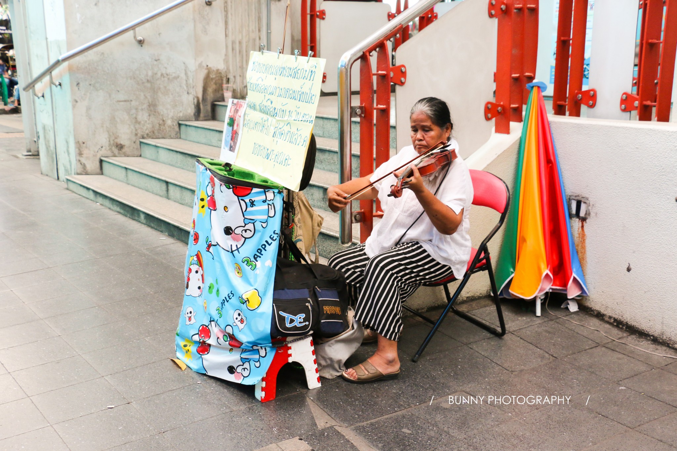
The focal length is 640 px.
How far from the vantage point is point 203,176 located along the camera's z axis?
125 inches

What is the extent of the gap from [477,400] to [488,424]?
20 cm

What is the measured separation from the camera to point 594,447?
2484 millimetres

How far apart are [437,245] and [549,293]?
42.3 inches

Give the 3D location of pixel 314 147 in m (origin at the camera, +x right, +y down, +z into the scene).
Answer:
(-0.11, -0.36, 2.97)

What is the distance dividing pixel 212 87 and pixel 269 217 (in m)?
5.14

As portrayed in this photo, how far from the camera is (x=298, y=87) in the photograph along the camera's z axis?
287 centimetres

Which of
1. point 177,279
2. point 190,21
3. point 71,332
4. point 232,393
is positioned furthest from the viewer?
point 190,21

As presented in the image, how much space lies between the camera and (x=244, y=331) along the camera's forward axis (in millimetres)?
2852

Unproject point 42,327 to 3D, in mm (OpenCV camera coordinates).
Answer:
(-1729, 597, 3711)

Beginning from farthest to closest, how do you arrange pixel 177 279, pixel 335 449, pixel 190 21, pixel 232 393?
pixel 190 21
pixel 177 279
pixel 232 393
pixel 335 449

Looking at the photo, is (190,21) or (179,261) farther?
(190,21)

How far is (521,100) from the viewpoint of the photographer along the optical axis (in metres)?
3.98

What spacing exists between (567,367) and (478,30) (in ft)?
6.92

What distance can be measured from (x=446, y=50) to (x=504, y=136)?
69 centimetres

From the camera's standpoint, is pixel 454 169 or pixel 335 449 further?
pixel 454 169

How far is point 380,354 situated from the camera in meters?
3.07

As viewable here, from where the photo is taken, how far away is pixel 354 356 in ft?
10.9

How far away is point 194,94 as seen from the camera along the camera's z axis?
750 centimetres

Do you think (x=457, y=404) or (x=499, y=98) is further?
(x=499, y=98)

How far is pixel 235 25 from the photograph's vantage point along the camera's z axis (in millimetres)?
7410

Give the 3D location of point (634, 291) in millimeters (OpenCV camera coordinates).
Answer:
(1632, 362, 3498)

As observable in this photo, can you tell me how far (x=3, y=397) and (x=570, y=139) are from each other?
3.29m
